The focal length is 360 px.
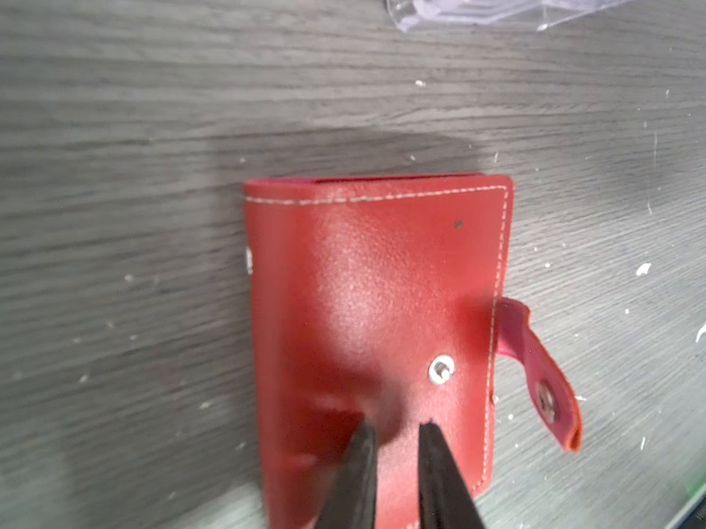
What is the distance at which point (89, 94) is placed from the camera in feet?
0.232

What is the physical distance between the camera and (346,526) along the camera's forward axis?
6.5 cm

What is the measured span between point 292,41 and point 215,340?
0.224ft

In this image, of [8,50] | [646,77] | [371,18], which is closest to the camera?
[8,50]

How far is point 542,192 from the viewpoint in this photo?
12.5 cm

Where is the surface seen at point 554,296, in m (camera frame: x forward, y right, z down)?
(0.142, 0.085, 0.013)

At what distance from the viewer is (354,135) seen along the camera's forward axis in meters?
0.092

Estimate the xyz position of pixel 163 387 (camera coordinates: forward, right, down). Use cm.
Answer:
(8.8, -4.3, 2.6)

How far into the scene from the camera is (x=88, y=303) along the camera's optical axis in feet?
0.258

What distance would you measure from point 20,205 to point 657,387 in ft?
0.952

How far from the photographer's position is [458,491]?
0.228 feet

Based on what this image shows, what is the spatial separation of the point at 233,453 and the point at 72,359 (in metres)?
0.043

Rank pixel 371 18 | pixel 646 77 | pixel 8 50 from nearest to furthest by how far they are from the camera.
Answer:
pixel 8 50 < pixel 371 18 < pixel 646 77

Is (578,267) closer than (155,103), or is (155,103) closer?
(155,103)

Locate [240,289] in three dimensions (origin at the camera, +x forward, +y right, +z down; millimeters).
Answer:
(90, -27, 5)

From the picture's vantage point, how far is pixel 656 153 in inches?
6.01

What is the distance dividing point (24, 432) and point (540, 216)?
0.152 meters

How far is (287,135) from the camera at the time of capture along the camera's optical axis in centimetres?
8.5

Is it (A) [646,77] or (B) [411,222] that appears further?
(A) [646,77]

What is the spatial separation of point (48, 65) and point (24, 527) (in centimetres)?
8.6

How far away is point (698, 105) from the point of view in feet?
0.529

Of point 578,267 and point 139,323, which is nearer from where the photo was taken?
point 139,323

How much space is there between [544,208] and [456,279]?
0.193 ft
